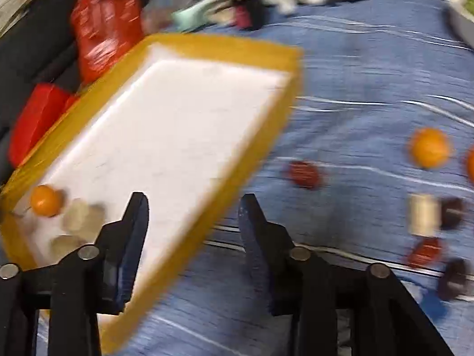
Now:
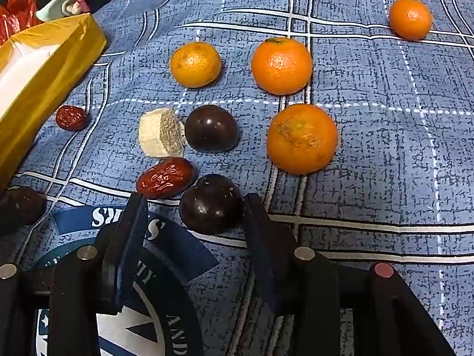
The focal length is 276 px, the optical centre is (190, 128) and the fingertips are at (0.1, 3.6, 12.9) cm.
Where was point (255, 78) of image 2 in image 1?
[468, 171]
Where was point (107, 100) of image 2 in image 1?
[341, 161]
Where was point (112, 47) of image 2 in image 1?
[311, 89]
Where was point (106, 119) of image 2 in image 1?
[351, 184]
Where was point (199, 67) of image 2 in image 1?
[440, 156]
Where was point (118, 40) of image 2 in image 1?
[316, 82]
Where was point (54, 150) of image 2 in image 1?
[282, 207]
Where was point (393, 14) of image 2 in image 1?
out of view
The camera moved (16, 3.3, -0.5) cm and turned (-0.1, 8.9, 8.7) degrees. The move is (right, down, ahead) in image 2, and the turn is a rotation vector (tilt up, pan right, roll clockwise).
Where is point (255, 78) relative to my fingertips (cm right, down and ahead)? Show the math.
Same point in image 1: (468, 171)
Lens distortion: too large to triangulate
Estimated depth ≈ 15.7 cm
Right of the camera = (x - centre x) · depth / focal length = (255 - 190) · 15.7 / 276 = 3.7 cm
Down from the camera = (y - centre y) · depth / focal length = (78 - 128) · 15.7 / 276 = -2.8 cm
From the fingertips = (right, down, depth) - fingertips = (3.7, -2.8, 15.7) - (0.1, 3.6, 12.9) = (3.6, -6.4, 2.8) cm
Would closing now pinch that exact spot? no
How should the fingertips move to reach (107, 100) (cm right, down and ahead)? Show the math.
Same point in image 1: (341, 161)
Lens distortion: too large to triangulate
Estimated depth ≈ 22.0 cm
Right of the camera ≈ -6.9 cm
Down from the camera ≈ -2.3 cm
From the fingertips = (right, down, depth) - fingertips = (-6.9, -2.3, 22.0) - (0.1, 3.6, 12.9) = (-7.0, -5.9, 9.1) cm
Would closing now pinch that exact spot? no
